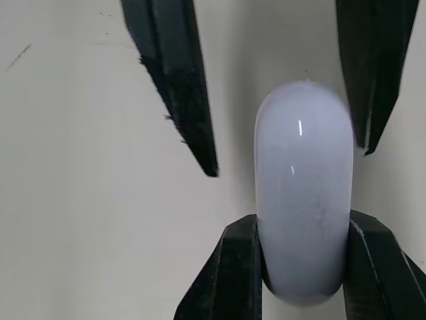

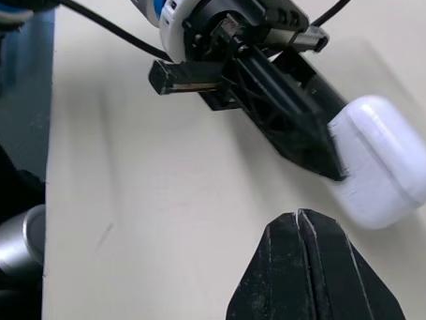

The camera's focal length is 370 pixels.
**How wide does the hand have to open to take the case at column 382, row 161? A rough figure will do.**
39mm.

